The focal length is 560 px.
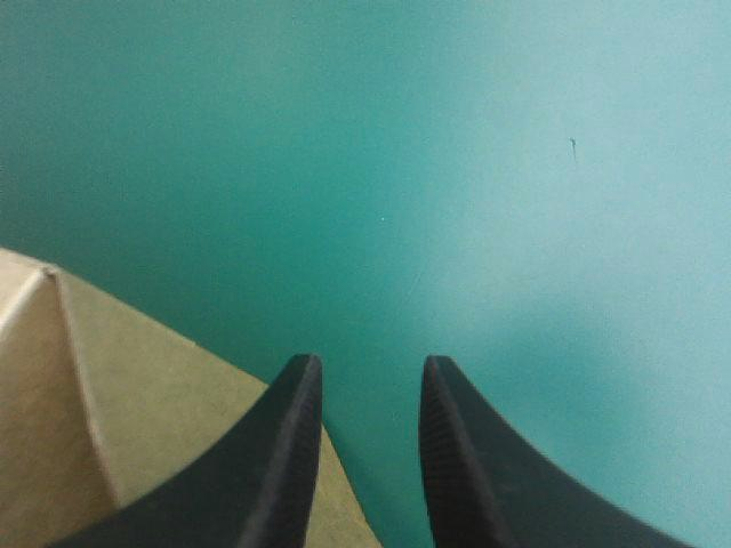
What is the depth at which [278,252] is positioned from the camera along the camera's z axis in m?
0.309

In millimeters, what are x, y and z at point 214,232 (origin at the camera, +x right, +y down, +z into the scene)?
(-86, -9, 324)

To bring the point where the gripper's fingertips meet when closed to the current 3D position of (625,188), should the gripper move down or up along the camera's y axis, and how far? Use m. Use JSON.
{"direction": "up", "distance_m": 0.059}

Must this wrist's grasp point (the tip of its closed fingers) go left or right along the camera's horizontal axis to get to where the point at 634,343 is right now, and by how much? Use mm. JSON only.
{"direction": "right", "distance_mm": 116}

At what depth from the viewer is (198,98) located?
34.0 centimetres

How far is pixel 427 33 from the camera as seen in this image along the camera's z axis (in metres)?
0.298

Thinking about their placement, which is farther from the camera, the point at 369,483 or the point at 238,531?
the point at 369,483

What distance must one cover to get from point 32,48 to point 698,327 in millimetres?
430

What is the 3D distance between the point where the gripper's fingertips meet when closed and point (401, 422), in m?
0.163

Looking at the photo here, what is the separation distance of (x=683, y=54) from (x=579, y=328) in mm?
131

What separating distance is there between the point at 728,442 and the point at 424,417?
0.187 meters

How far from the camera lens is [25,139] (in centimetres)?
37.8

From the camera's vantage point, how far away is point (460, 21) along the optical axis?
29.2 centimetres

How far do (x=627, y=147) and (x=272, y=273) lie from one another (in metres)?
0.187

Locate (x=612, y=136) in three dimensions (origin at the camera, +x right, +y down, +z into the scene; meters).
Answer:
(0.114, -0.051, 0.260)

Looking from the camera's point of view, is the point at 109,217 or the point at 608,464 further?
the point at 109,217

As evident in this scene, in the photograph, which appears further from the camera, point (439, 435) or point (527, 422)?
point (527, 422)

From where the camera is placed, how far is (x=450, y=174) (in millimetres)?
284

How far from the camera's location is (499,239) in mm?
271

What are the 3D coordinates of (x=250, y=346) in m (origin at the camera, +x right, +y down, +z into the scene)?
(-0.062, 0.054, 0.307)

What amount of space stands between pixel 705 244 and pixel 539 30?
4.95 inches

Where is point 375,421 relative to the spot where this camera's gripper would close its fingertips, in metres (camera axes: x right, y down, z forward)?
(0.004, 0.054, 0.157)

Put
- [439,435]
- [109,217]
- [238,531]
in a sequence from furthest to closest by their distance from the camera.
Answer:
[109,217] → [439,435] → [238,531]

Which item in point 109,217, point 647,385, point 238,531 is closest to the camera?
point 238,531

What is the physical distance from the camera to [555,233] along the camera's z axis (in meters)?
0.263

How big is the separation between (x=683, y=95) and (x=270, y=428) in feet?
0.810

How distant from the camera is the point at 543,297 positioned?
0.858 ft
